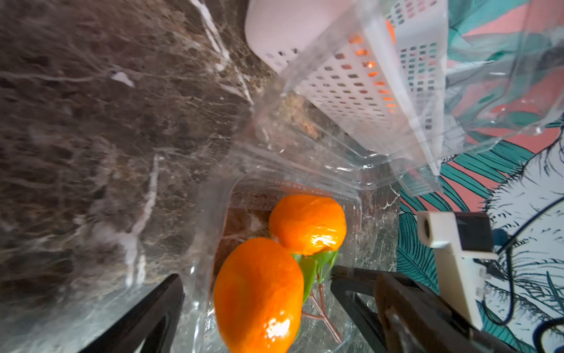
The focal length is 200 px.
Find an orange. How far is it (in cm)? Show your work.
Position in the image: (259, 282)
Edge pixels: (213, 295), (303, 295)
Apparent size = 303 - 213 = 90 px
True size: about 5.6 cm
Distance from the camera = focal length * true size / apparent size = 200 * 5.6 / 90 = 12.4 cm
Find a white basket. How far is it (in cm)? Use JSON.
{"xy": [377, 87], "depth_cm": 13.6}
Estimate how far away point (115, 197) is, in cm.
10.5
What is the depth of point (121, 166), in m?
0.106
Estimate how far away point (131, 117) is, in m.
0.109
